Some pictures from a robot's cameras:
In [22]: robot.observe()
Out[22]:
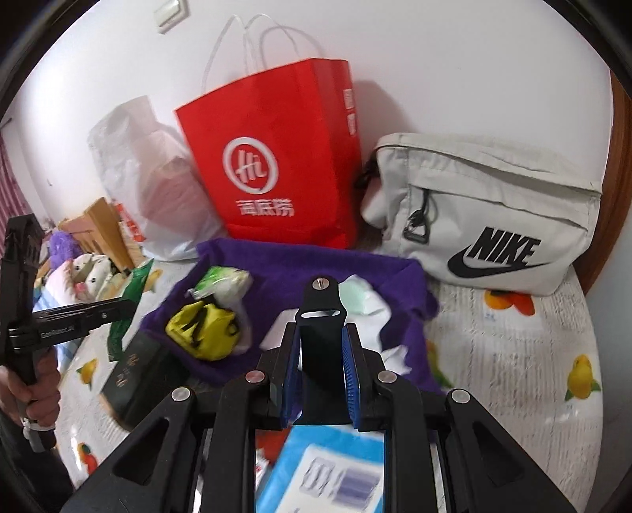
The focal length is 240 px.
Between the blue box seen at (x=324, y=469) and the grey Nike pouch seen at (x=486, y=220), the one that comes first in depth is the blue box.
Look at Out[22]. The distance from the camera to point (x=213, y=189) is 351 millimetres.
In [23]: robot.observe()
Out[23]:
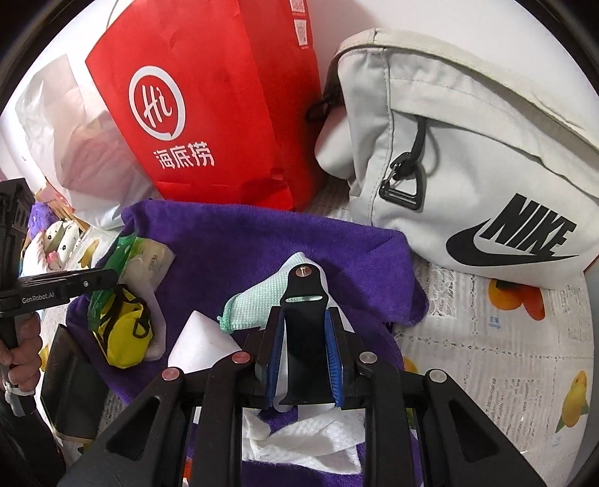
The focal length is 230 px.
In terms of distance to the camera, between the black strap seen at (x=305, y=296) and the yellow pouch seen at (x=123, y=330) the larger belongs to the yellow pouch.
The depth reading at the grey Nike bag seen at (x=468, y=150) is 105 millimetres.
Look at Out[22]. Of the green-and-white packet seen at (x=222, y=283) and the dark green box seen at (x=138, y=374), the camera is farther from the green-and-white packet.
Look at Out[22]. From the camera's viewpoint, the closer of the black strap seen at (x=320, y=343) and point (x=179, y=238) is the black strap seen at (x=320, y=343).
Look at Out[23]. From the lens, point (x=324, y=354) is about 112 millimetres away.
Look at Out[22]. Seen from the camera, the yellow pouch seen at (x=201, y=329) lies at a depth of 266 millimetres.
